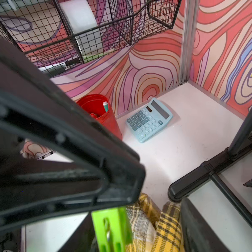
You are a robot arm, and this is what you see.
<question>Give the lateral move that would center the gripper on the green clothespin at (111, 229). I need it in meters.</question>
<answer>Something like 0.02 m left.</answer>
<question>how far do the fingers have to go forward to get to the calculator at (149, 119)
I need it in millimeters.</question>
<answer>404 mm along the approach axis.</answer>
